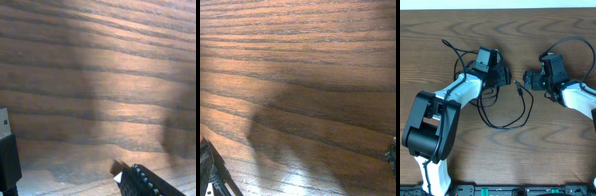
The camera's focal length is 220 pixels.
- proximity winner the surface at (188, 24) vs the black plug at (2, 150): black plug at (2, 150)
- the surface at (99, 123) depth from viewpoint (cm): 13
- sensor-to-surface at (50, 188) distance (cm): 11
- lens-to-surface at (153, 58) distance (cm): 15
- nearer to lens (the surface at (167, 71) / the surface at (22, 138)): surface at (22, 138)
